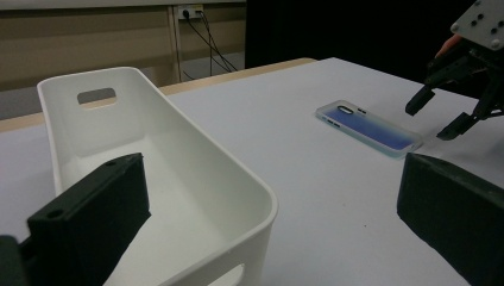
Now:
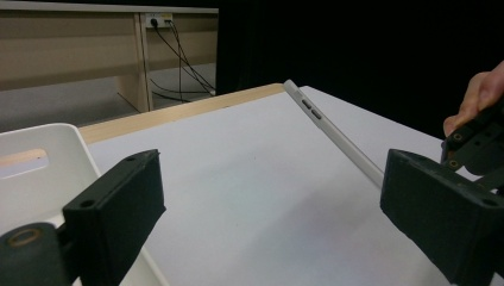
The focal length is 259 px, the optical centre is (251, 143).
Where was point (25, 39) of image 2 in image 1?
[76, 35]
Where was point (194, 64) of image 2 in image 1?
[223, 54]
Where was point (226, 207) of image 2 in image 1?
[258, 144]
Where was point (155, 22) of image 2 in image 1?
[186, 13]
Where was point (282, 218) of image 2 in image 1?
[308, 153]
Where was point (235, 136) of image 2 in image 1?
[265, 96]
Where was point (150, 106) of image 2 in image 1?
hidden
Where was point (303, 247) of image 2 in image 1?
[327, 172]
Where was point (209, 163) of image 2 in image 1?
[243, 115]
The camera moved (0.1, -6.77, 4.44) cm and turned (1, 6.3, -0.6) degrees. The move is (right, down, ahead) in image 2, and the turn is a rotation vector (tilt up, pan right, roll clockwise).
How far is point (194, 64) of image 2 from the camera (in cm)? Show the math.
Match in image 1: (223, 54)
Lens distortion: small
Without the rotation = (223, 54) rotated by (-1, -6.3, 0.6) degrees = (195, 57)
Shift in y = 57 − 64 = -7 px, too small to triangulate
Estimated depth ≈ 182.1 cm
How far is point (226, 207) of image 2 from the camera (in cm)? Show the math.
Match in image 1: (258, 144)
Lens distortion: small
Without the rotation = (258, 144) rotated by (-1, -6.3, 0.6) degrees = (229, 148)
Shift in y = 148 − 207 = -59 px
Pixels from centre = 148 − 143 = 5 px
Depth = (focal length × move down − pixels from centre × move ahead) ÷ shift = (259 × (-6.77) − 5 × 4.44) ÷ (-59) = (-1753.43 − 22.2) ÷ (-59) = -1775.63 ÷ (-59) = 30.1 cm
